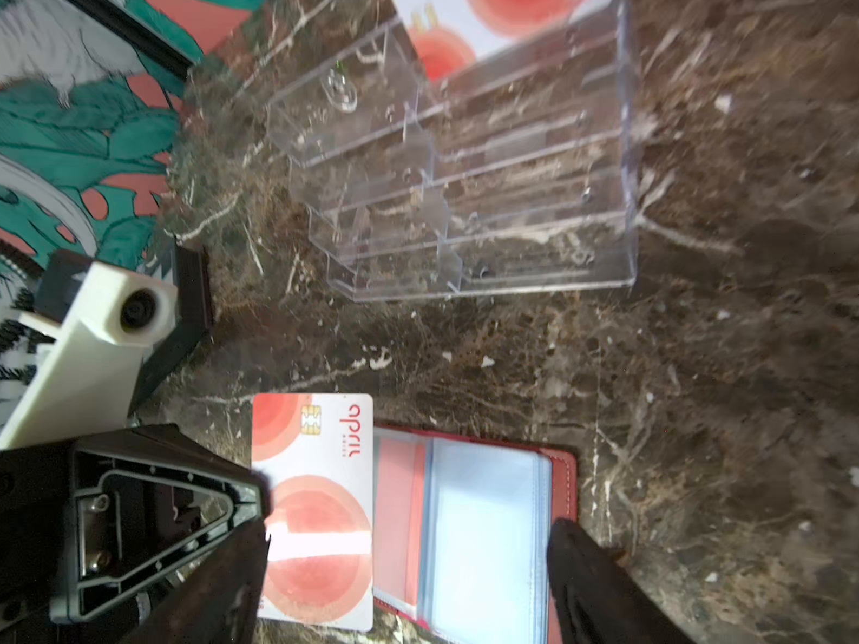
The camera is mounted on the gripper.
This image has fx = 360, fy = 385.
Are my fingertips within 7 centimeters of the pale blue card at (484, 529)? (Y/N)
N
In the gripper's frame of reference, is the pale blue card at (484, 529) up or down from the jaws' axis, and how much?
9.1 centimeters down
